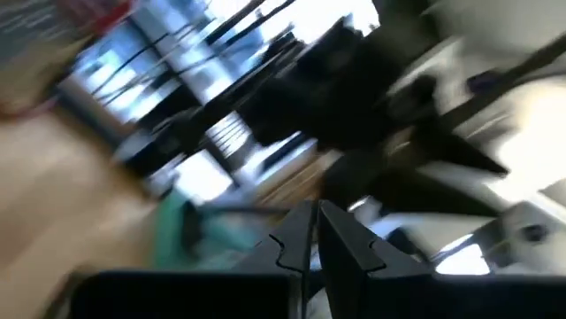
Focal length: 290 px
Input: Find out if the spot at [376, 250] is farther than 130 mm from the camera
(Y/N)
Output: N
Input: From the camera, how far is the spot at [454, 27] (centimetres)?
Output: Maybe 304.0 cm.
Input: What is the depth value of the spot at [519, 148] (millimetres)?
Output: 3039 mm or so.
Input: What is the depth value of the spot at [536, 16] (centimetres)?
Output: It's about 244.4 cm away.
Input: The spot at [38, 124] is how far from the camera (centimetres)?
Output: Close to 47.2 cm.
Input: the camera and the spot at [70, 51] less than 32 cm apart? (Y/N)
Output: N
